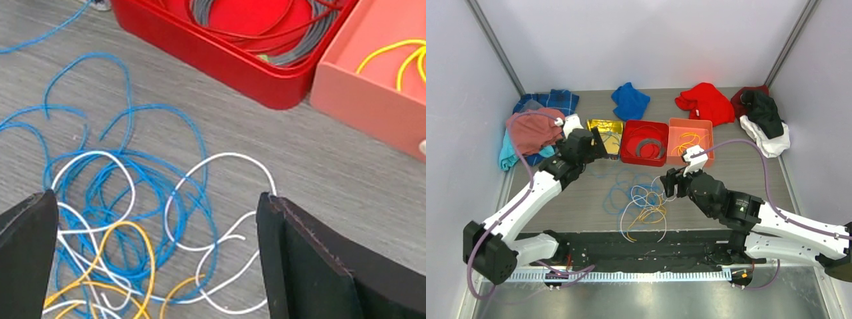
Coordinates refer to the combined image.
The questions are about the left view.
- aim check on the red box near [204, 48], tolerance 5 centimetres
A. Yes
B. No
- B. No
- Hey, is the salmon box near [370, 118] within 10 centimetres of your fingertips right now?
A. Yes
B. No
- B. No
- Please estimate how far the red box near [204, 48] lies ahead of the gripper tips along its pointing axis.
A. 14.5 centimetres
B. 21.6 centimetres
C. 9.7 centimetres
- B. 21.6 centimetres
